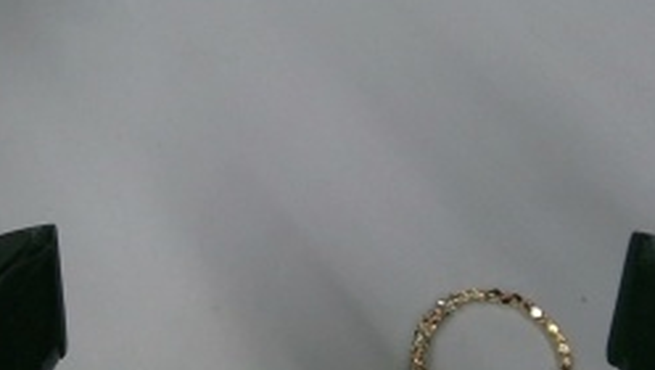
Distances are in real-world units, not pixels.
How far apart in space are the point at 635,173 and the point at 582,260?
32 millimetres

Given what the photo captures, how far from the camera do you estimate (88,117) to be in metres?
0.198

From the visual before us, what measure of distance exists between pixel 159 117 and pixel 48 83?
4.7 cm

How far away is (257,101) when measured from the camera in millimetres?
195

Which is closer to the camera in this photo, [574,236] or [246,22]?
[574,236]

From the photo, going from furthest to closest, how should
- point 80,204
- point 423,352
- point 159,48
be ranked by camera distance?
point 159,48 → point 80,204 → point 423,352

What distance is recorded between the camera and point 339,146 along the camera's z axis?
18.7 centimetres

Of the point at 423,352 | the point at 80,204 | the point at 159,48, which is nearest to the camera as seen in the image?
the point at 423,352

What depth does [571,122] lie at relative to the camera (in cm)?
18.5

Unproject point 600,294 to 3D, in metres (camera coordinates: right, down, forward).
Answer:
(0.075, 0.031, 0.165)

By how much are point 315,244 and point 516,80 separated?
0.275ft

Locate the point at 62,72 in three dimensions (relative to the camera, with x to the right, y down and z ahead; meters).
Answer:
(-0.098, -0.042, 0.206)

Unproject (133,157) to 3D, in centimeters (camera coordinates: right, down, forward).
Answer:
(-6.6, -0.9, 19.1)

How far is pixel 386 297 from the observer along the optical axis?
0.169 metres

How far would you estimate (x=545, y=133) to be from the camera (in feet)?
0.603

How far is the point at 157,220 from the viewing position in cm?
18.2

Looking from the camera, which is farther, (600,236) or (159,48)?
(159,48)

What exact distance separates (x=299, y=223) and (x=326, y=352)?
4.0 centimetres

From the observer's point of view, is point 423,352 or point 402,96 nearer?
point 423,352

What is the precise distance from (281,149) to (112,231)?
0.061 metres

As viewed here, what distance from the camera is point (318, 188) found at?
0.182m

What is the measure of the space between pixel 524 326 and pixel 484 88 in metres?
0.076

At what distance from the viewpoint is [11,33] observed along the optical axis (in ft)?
0.703
